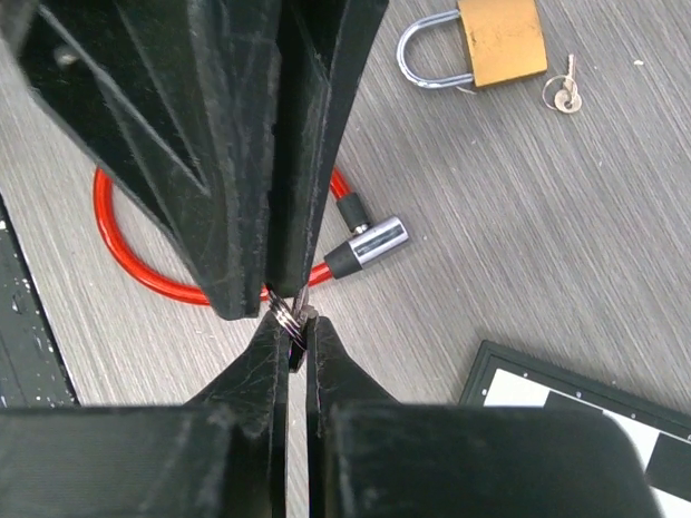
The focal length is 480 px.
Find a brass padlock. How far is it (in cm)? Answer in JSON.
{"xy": [506, 50], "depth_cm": 33.6}
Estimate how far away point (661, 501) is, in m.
0.30
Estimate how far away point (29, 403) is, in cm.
39.3
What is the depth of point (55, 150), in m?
0.40
